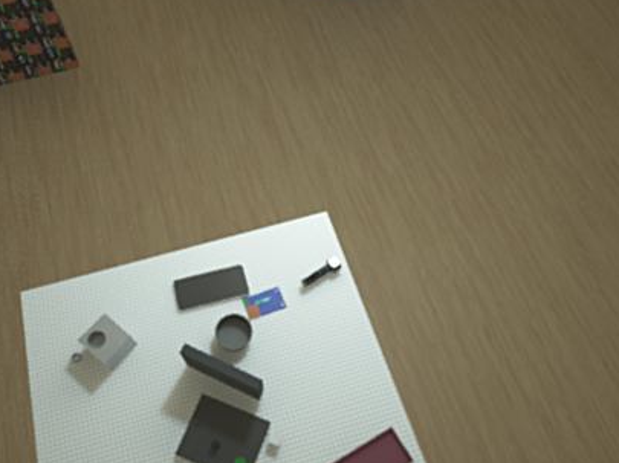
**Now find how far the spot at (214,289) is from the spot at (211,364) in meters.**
0.210

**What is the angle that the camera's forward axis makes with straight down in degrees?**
29

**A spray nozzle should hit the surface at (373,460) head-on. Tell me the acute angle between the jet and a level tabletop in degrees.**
90

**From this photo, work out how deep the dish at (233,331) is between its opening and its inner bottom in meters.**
0.026

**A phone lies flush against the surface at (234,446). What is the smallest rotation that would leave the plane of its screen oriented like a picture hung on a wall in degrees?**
90

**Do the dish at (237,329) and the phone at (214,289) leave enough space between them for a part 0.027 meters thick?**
yes

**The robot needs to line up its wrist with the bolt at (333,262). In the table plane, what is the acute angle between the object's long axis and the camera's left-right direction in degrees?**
36

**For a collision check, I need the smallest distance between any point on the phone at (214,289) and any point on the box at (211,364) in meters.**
0.100

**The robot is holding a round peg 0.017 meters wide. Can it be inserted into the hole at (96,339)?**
yes

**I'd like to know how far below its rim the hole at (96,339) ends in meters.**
0.027

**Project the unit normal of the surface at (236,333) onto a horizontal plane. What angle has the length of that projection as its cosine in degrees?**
90

